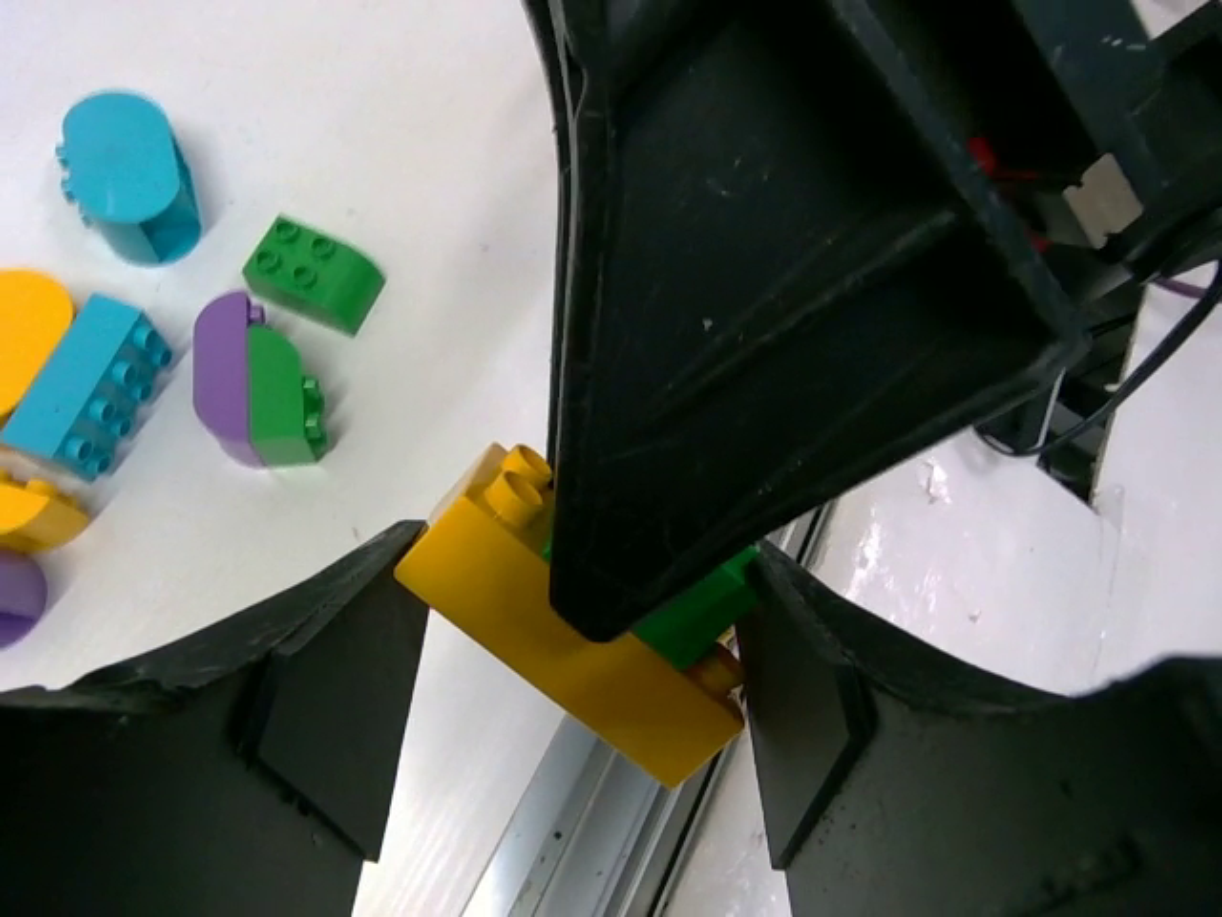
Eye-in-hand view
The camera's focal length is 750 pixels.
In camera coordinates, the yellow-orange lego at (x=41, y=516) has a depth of 10 inches.
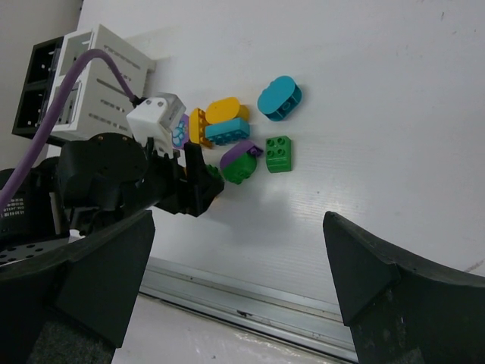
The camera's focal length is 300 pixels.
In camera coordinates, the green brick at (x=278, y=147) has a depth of 16 inches.
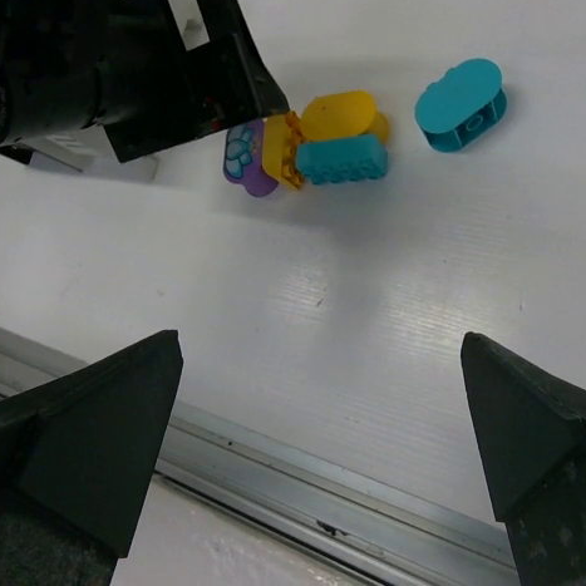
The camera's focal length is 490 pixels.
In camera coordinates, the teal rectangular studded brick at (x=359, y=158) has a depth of 14 inches.
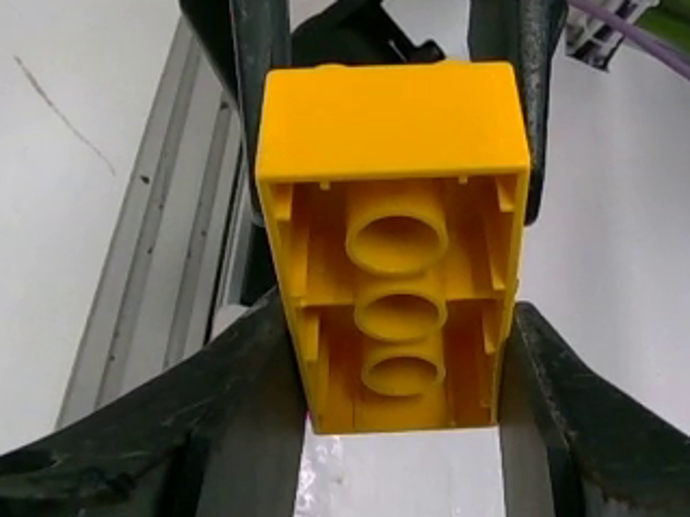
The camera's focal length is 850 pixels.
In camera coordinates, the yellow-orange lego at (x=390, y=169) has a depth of 4 inches.
